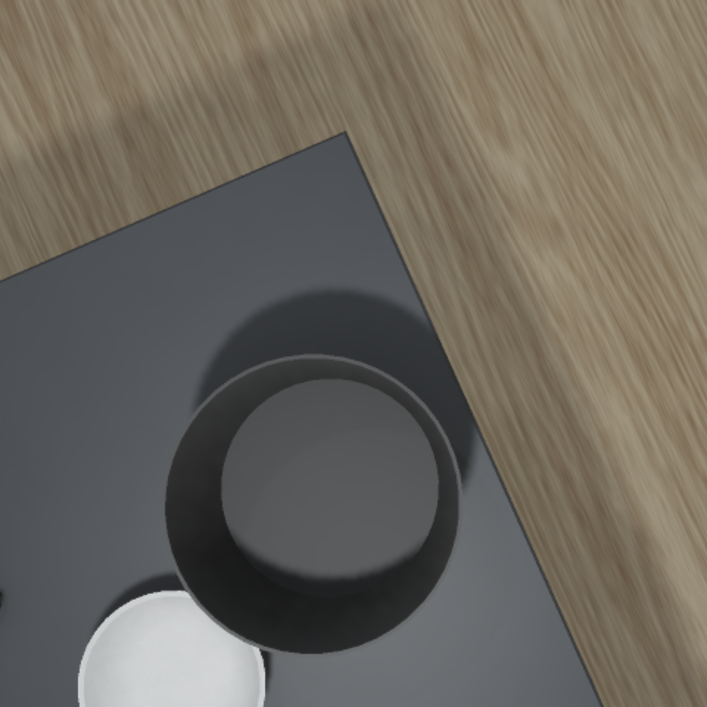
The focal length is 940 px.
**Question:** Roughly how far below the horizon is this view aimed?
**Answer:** 85 deg

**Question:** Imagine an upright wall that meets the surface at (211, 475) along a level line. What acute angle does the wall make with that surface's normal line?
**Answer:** 84 deg

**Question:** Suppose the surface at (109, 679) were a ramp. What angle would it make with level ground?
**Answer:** 46 deg

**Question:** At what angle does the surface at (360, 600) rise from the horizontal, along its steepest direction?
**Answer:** 83 deg

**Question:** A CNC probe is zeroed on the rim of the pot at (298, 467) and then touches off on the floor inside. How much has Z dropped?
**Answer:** 3.7 inches

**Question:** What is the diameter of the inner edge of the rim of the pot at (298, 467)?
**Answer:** 5.4 inches

